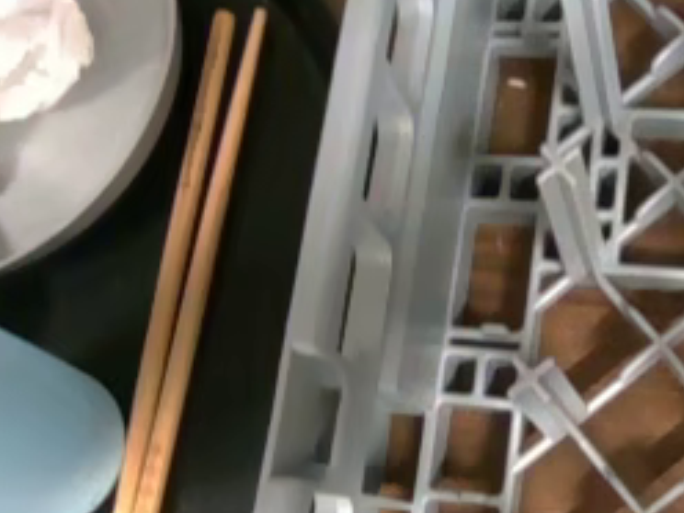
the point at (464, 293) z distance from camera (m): 0.314
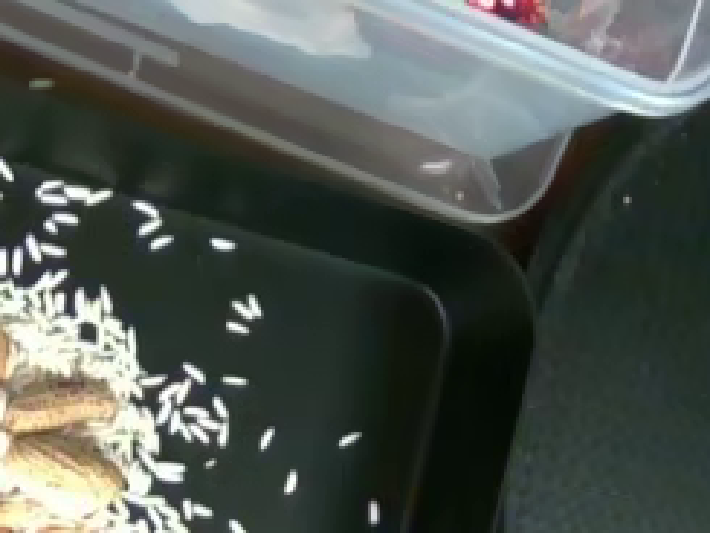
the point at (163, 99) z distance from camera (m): 0.251
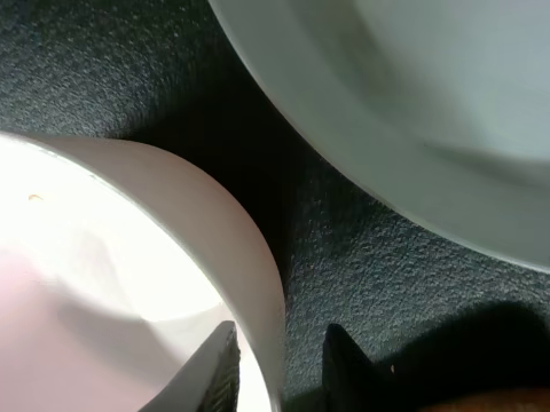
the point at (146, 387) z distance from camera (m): 0.134
